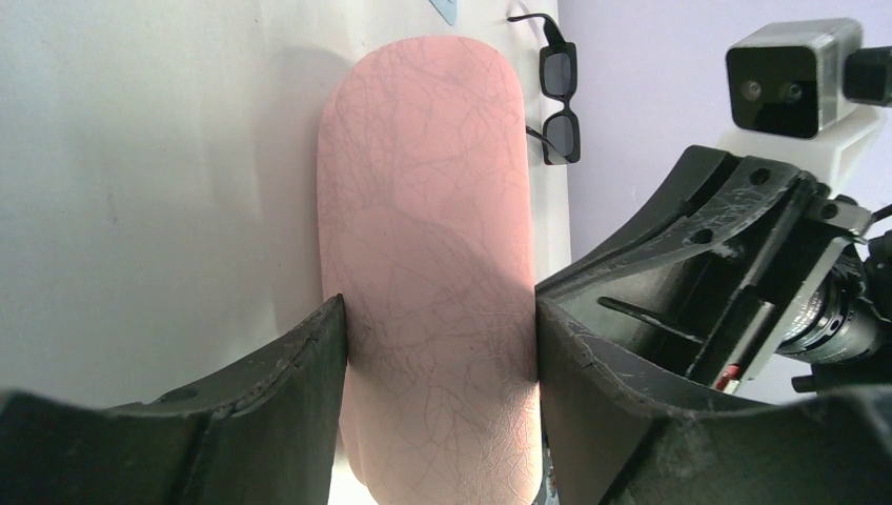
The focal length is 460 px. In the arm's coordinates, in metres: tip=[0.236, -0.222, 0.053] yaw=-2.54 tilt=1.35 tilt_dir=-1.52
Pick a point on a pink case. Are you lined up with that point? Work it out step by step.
Pink case: at (425, 244)
Where the gripper would land if it went straight down: (319, 309)
Gap right in the image ≈ -0.022 m (as if seen from straight overhead; perspective puts the point's pixel right of the landing spot)
Gap up in the image ≈ 0.019 m
Image right, in the arm's axes = (cos(yaw), sin(yaw)) = (cos(-2.54), sin(-2.54)) = (-0.824, -0.566)
Image up, in the arm's axes = (-sin(yaw), cos(yaw)) = (0.566, -0.824)
Move = gap right * image right + gap up * image up = -0.022 * (-0.824, -0.566) + 0.019 * (0.566, -0.824) = (0.029, -0.003) m
Target = tip + move = (0.236, -0.222) + (0.029, -0.003) = (0.265, -0.225) m
Length of the move = sqrt(0.029^2 + (-0.003)^2) = 0.029 m
Lined up (within 0.02 m)? 0.029 >= 0.02, so no
